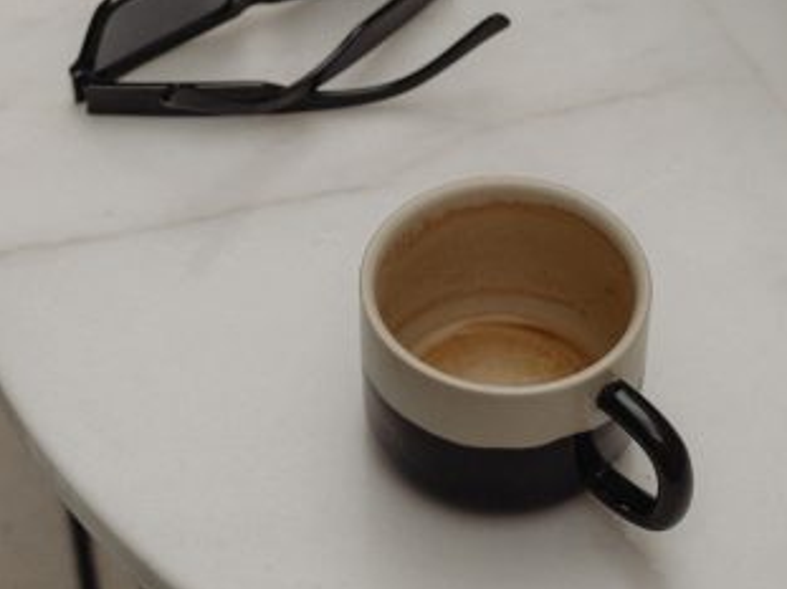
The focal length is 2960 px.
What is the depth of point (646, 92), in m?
0.976
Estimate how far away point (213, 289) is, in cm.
92.1
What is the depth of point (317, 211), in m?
0.941
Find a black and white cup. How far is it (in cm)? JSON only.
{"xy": [514, 352], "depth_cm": 89.5}
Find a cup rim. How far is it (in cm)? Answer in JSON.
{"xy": [527, 195], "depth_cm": 87.7}
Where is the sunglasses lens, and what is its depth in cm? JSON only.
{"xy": [160, 13], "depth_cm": 98.6}
